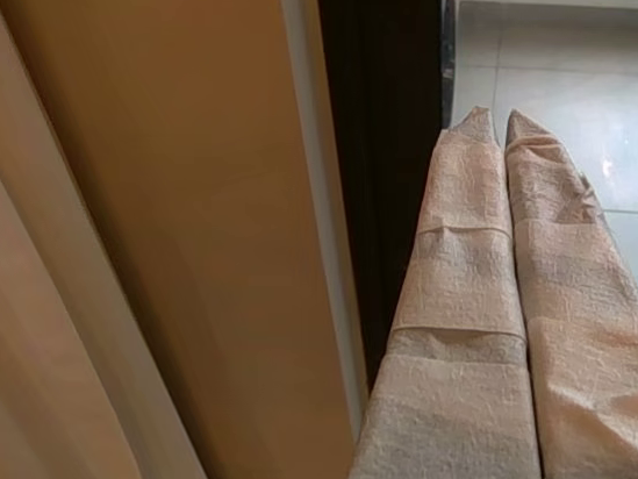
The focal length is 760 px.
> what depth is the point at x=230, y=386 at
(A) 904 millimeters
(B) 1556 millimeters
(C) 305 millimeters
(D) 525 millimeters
(A) 904 millimeters
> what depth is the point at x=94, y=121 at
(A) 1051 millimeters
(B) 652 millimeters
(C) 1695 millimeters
(B) 652 millimeters
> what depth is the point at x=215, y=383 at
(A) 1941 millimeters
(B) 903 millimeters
(B) 903 millimeters
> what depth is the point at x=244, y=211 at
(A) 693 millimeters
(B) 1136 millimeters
(A) 693 millimeters
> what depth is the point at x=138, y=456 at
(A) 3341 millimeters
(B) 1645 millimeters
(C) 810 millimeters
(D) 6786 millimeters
(C) 810 millimeters
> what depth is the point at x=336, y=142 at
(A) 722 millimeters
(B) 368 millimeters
(A) 722 millimeters
